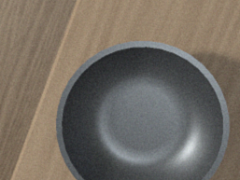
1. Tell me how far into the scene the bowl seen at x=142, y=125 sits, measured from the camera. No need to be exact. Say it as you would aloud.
ten inches
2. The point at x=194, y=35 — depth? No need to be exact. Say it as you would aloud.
ten inches
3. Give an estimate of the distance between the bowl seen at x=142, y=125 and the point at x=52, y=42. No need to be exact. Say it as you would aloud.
thirty inches
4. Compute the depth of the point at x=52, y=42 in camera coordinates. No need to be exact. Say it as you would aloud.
thirty-nine inches
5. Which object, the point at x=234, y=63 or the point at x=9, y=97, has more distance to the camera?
the point at x=9, y=97
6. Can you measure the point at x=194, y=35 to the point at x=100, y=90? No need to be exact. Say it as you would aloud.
two inches
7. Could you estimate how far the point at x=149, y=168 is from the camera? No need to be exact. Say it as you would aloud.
ten inches
